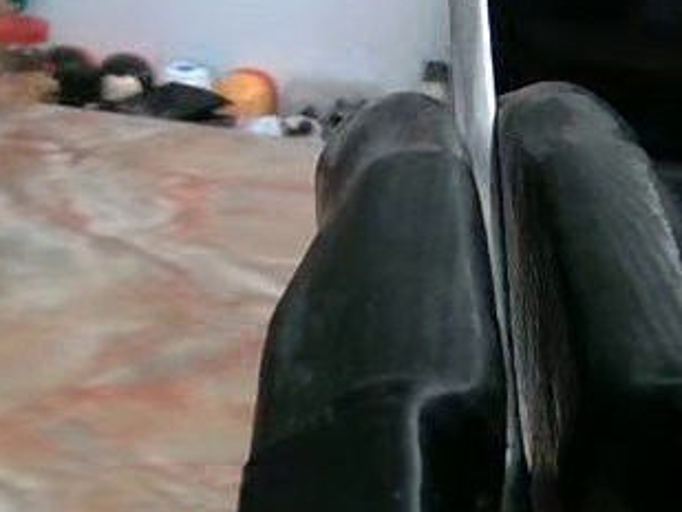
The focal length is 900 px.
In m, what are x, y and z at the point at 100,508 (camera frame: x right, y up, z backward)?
(-0.098, -0.102, -0.377)

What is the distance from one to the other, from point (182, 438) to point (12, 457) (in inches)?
2.94

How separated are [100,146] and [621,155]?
2.670 ft

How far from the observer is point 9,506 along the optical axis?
373 millimetres

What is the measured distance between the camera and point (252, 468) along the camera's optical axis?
70 mm

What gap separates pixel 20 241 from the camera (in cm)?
60.9

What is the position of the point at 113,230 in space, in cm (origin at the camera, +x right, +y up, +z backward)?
(-16.5, 1.8, -64.3)

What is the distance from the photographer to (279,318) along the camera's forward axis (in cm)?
7.2

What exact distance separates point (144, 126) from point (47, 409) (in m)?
0.527

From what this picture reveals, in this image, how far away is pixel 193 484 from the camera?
1.306 feet

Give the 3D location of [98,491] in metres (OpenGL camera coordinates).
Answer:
(-0.102, -0.098, -0.387)

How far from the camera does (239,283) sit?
58.7 centimetres

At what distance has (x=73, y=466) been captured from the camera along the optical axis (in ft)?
1.312

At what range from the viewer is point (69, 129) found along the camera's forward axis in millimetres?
881

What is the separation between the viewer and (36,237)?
62.0 cm
